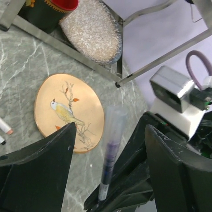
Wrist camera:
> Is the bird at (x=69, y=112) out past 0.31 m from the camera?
Yes.
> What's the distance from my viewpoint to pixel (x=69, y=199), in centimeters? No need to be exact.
37 cm.
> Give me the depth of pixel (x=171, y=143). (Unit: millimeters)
96 mm.
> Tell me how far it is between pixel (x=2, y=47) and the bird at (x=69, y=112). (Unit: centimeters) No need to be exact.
20 cm.
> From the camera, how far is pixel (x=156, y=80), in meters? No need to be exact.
0.18 m.
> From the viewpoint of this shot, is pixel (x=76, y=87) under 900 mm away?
Yes.
